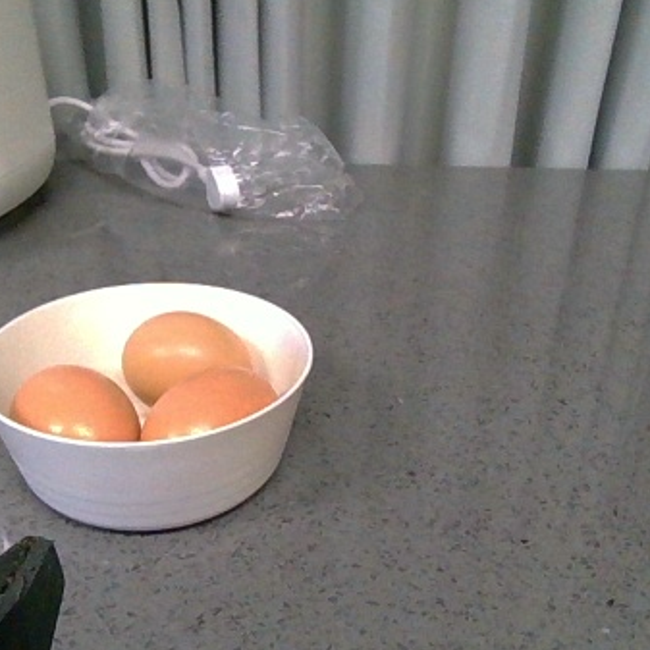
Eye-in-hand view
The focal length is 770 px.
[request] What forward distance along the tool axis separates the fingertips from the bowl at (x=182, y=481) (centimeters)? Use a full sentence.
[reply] The bowl at (x=182, y=481) lies ahead of the gripper tips, along the gripper axis, by 11.7 cm.
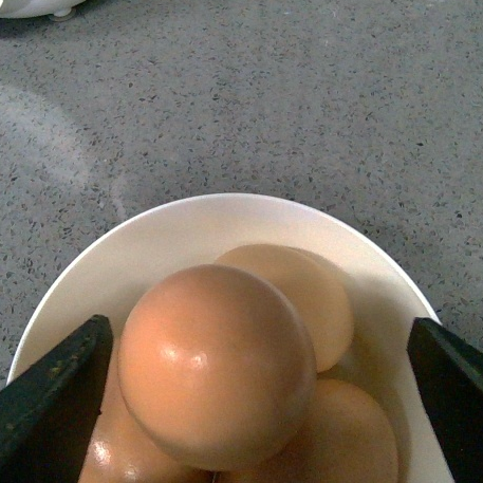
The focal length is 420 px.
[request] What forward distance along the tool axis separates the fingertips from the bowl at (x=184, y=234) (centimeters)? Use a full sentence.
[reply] The bowl at (x=184, y=234) lies ahead of the gripper tips, along the gripper axis, by 4.5 cm.
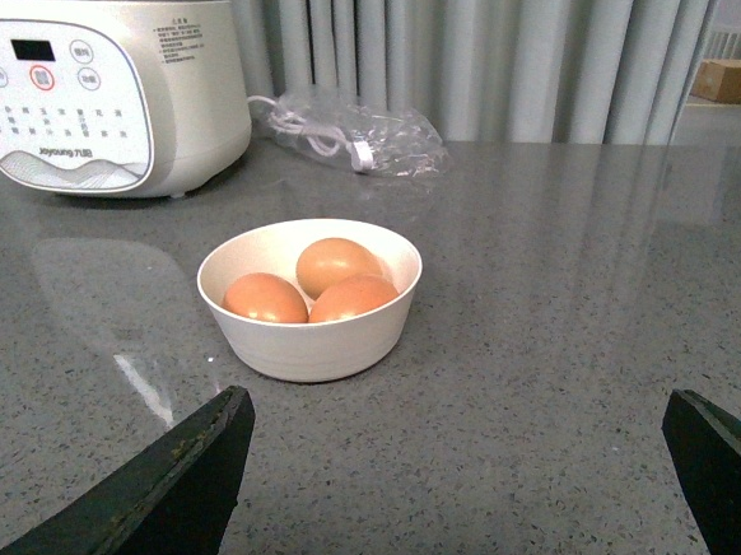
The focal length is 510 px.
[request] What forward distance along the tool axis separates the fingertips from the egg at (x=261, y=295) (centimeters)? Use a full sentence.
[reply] The egg at (x=261, y=295) lies ahead of the gripper tips, along the gripper axis, by 14.1 cm.
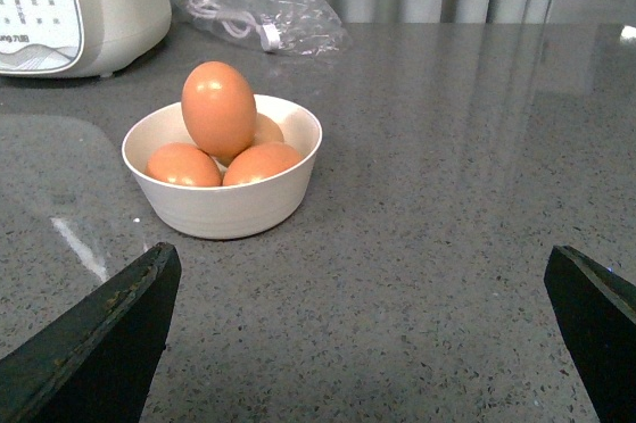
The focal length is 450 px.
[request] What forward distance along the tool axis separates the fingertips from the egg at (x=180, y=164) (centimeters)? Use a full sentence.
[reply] The egg at (x=180, y=164) lies ahead of the gripper tips, along the gripper axis, by 14.2 cm.
